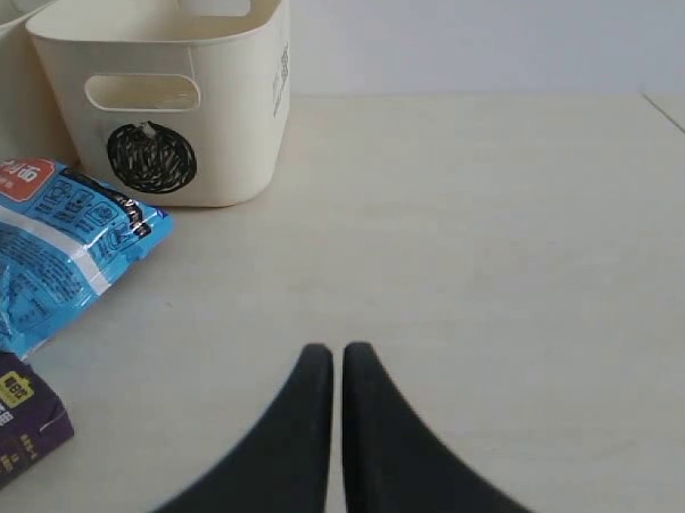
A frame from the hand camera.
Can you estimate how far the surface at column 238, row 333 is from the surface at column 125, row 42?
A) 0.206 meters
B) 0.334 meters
A)
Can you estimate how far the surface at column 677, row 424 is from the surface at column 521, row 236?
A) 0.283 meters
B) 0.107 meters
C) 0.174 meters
C)
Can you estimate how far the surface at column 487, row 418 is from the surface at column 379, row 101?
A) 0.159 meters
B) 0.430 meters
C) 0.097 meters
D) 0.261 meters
B)
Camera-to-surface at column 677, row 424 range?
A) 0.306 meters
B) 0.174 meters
A)
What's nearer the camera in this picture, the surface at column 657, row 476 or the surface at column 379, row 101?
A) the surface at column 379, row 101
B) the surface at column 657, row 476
B)
